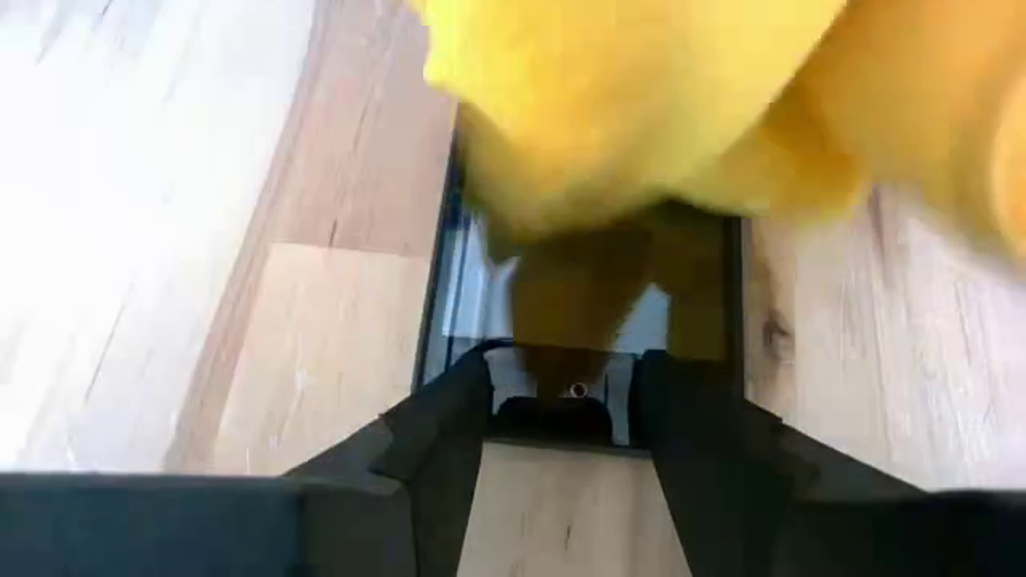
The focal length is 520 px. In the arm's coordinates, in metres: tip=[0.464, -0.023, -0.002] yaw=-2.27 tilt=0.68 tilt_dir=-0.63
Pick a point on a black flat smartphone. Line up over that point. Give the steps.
Black flat smartphone: at (706, 321)
Where the gripper would land: (564, 392)
Offset right in the image ≈ 0.036 m
Offset up in the image ≈ 0.017 m
Image right, in the arm's axes = (cos(yaw), sin(yaw)) = (cos(-2.27), sin(-2.27)) = (-0.644, -0.765)
Image up, in the arm's axes = (-sin(yaw), cos(yaw)) = (0.765, -0.644)
Move = offset right × image right + offset up × image up = 0.036 × (-0.644, -0.765) + 0.017 × (0.765, -0.644) = (-0.010, -0.038) m
Target = tip + move = (0.464, -0.023) + (-0.010, -0.038) = (0.454, -0.061) m
Distance to move = √((-0.010)² + (-0.038)²) = 0.039 m
Already lined up (within 0.02 m)? 0.039 ≥ 0.02, so no
